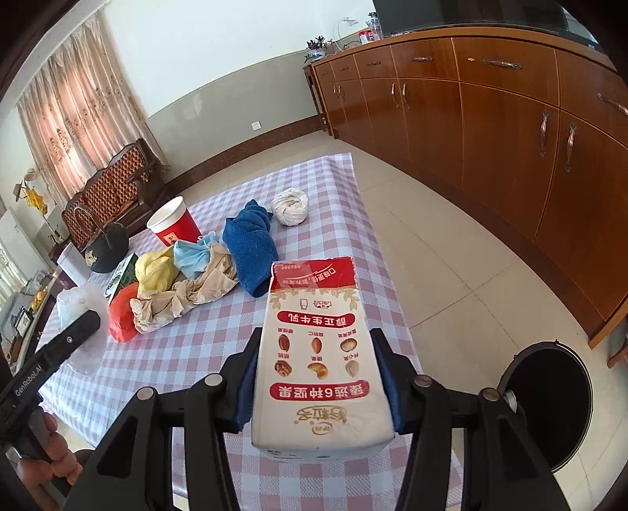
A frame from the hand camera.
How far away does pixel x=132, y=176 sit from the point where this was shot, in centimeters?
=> 152.6 centimeters
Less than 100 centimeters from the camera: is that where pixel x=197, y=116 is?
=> Nope
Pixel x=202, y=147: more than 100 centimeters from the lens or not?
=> Yep
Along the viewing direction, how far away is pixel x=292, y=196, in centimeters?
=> 29.2 centimeters
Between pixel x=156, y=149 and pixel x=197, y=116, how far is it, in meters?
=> 0.563 meters
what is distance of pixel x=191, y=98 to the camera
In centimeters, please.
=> 172.8 centimeters
